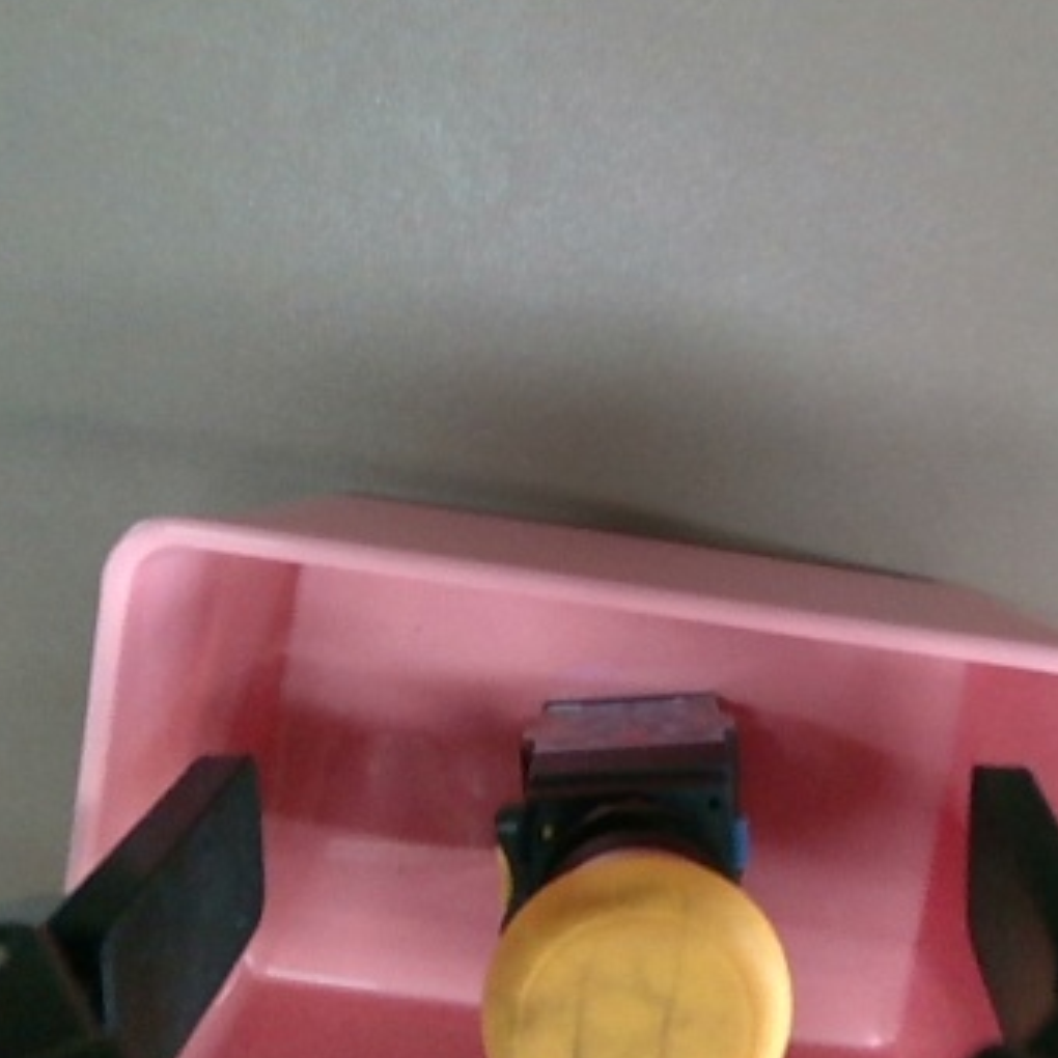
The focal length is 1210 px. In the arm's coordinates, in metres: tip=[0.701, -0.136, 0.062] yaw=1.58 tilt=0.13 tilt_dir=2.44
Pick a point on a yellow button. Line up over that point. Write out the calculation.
Yellow button: pixel (639, 975)
Going straight down, the gripper lands at: (617, 669)
Error right in the image ≈ 0.001 m
Error up in the image ≈ -0.016 m
Image right, in the arm's axes = (cos(yaw), sin(yaw)) = (cos(1.58), sin(1.58)) = (-0.009, 1.000)
Image up, in the arm's axes = (-sin(yaw), cos(yaw)) = (-1.000, -0.009)
Move = error right × image right + error up × image up = 0.001 × (-0.009, 1.000) + (-0.016) × (-1.000, -0.009) = (0.016, 0.001) m
Target = tip + move = (0.701, -0.136) + (0.016, 0.001) = (0.717, -0.135) m
Distance to move = √(0.016² + 0.001²) = 0.016 m
Lined up before moving (within 0.02 m)? 0.016 < 0.02, so yes
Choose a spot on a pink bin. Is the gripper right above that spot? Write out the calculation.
Pink bin: pixel (362, 645)
Going straight down, the gripper lands at: (617, 669)
Error right in the image ≈ -0.047 m
Error up in the image ≈ 0.006 m
Image right, in the arm's axes = (cos(yaw), sin(yaw)) = (cos(1.58), sin(1.58)) = (-0.009, 1.000)
Image up, in the arm's axes = (-sin(yaw), cos(yaw)) = (-1.000, -0.009)
Move = error right × image right + error up × image up = -0.047 × (-0.009, 1.000) + 0.006 × (-1.000, -0.009) = (-0.006, -0.047) m
Target = tip + move = (0.701, -0.136) + (-0.006, -0.047) = (0.695, -0.183) m
Distance to move = √((-0.006)² + (-0.047)²) = 0.047 m
Lined up (within 0.02 m)? 0.047 ≥ 0.02, so no
